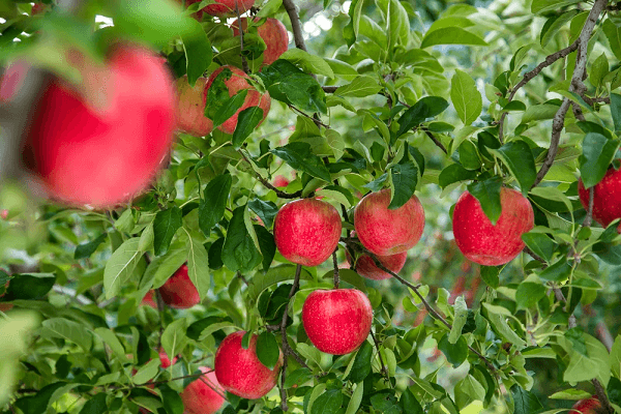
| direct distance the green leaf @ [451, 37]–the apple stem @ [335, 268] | 12.0 inches |
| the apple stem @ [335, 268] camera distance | 34.9 inches |
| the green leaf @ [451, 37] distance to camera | 37.2 inches |
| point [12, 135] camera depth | 16.5 inches |
